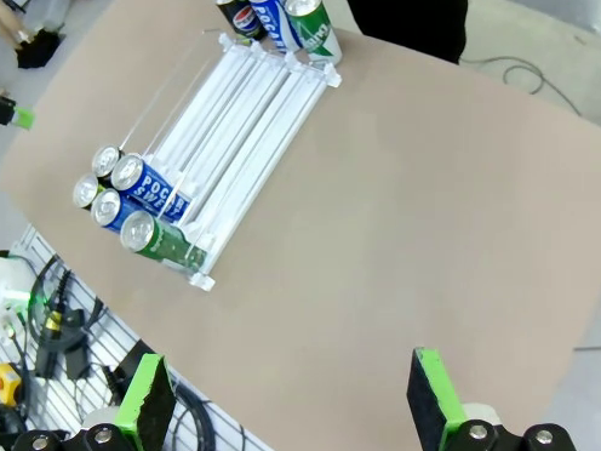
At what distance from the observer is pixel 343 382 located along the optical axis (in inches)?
20.64

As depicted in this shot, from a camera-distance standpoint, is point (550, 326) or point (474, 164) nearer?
point (550, 326)

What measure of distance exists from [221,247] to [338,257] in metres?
0.17

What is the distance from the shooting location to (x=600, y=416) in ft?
3.66

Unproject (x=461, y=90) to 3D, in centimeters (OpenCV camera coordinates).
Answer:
(23.2, -19.5, 58.8)

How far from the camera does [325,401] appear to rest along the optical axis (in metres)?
0.52

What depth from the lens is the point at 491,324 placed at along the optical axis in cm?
48.9

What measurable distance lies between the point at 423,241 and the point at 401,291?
0.07 meters

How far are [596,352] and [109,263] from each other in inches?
56.47

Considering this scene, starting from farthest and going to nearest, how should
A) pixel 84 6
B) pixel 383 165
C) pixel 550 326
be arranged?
pixel 84 6 > pixel 383 165 > pixel 550 326

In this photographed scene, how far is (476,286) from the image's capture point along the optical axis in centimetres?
50.8

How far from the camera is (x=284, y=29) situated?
649mm

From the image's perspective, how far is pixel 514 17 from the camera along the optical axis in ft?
5.19

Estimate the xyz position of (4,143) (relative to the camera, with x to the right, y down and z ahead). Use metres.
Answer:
(-1.989, -0.545, 2.463)

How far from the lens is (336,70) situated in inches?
25.41

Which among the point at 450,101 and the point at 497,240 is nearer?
the point at 497,240

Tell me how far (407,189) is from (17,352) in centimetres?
95.9

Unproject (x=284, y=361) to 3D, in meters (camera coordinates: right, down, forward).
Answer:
(-0.021, 0.177, 0.556)

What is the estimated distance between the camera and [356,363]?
0.53 m

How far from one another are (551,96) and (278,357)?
1478mm

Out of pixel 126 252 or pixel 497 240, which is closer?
pixel 497 240

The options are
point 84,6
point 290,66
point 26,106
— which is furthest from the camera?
point 84,6

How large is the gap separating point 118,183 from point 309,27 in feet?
1.12
